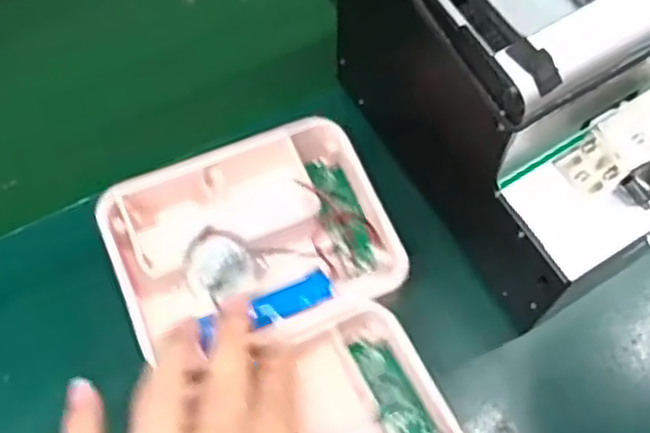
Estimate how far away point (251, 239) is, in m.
0.355
